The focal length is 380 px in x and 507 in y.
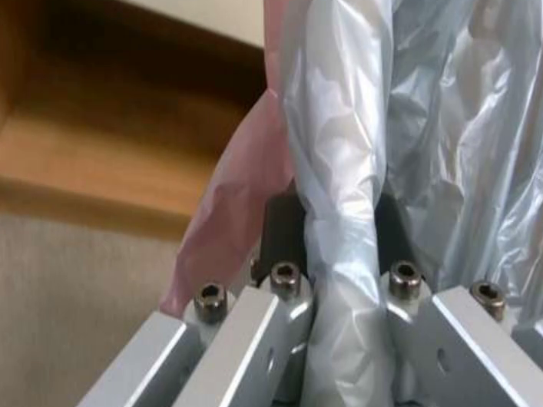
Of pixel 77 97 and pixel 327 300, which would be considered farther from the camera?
pixel 77 97

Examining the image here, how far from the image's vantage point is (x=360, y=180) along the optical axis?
0.344ft

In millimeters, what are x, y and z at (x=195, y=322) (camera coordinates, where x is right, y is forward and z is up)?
(-19, 95, -22)

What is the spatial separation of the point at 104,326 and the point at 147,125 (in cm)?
21.4

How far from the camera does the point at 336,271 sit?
9.8 centimetres

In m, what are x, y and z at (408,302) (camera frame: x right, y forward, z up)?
(0.035, 0.095, -0.019)

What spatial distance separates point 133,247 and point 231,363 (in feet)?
1.579

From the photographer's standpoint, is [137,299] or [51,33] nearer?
[137,299]

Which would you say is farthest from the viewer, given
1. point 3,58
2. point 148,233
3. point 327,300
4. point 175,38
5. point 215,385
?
point 175,38

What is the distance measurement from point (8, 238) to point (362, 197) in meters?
0.508

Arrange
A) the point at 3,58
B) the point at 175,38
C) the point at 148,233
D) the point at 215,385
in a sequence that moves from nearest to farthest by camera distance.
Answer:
1. the point at 215,385
2. the point at 3,58
3. the point at 148,233
4. the point at 175,38

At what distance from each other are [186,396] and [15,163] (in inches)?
18.86

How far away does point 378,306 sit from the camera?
0.095 m

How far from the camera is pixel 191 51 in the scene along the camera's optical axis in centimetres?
67.0

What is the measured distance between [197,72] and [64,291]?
32.9cm

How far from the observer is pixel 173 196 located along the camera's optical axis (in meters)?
0.503

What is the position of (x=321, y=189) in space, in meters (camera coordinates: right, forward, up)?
(0.014, 0.108, 0.003)

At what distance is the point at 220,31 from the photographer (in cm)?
34.2

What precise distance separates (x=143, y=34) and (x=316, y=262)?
0.633 metres

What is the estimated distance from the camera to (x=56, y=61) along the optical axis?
21.67 inches

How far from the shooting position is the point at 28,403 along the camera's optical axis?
40.1 cm

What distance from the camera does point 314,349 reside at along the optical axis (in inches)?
3.78

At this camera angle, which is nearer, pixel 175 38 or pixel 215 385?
pixel 215 385
